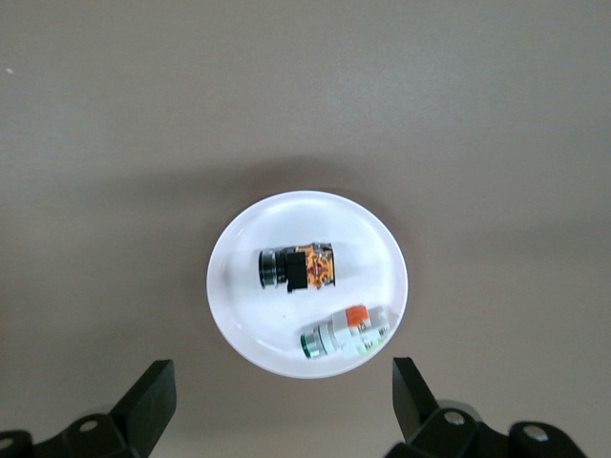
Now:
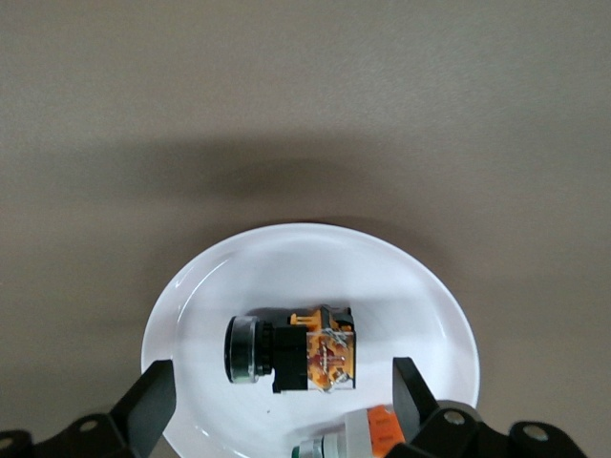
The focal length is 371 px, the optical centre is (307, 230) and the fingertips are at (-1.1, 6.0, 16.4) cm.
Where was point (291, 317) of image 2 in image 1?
[296, 248]
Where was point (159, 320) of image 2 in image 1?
[216, 258]
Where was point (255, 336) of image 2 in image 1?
[275, 260]
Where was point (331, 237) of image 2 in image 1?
[318, 199]
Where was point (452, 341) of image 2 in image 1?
[392, 260]
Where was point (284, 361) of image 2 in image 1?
[293, 270]
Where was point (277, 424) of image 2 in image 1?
[290, 324]
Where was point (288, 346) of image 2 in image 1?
[295, 262]
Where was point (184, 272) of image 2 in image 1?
[231, 226]
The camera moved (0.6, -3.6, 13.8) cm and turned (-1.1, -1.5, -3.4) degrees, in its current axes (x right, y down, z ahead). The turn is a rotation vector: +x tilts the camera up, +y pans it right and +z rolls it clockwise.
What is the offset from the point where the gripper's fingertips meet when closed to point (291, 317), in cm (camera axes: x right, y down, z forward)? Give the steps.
In image 1: (296, 248)
Lens distortion: small
With the camera's turn undone = (296, 248) rotated by (1.1, 1.5, 3.4) degrees = (305, 240)
Shift in y = 240 - 317 = -77 px
Pixels from centre = 240 - 230 = 10 px
Depth = (focal length * move down - pixels from centre * move ahead) / shift = (371 * (-3.6) - 10 * 13.8) / (-77) = (-1335.6 - 138) / (-77) = -1473.6 / (-77) = 19.1 cm
Right of the camera = (x - centre x) * depth / focal length = (291 - 307) * 19.1 / 371 = -0.8 cm
Down from the camera = (y - centre y) * depth / focal length = (317 - 230) * 19.1 / 371 = 4.5 cm
Offset = (right, down, depth) - fingertips = (-0.8, 4.5, 19.1) - (-1.1, 6.0, 16.4) = (0.3, -1.5, 2.7) cm
Would the fingertips close on that exact spot? no
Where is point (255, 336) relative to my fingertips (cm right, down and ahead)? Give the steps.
In image 1: (275, 260)
Lens distortion: small
With the camera's turn undone = (275, 260) rotated by (1.1, 1.5, 3.4) degrees = (283, 251)
Shift in y = 251 - 336 = -85 px
Pixels from centre = 251 - 230 = 21 px
Depth = (focal length * move down - pixels from centre * move ahead) / shift = (371 * (-3.6) - 21 * 13.8) / (-85) = (-1335.6 - 289.8) / (-85) = -1625.4 / (-85) = 19.1 cm
Right of the camera = (x - centre x) * depth / focal length = (255 - 307) * 19.1 / 371 = -2.7 cm
Down from the camera = (y - centre y) * depth / focal length = (336 - 230) * 19.1 / 371 = 5.5 cm
Offset = (right, down, depth) - fingertips = (-2.7, 5.5, 19.1) - (-1.1, 6.0, 16.4) = (-1.6, -0.5, 2.7) cm
Would the fingertips close on that exact spot? no
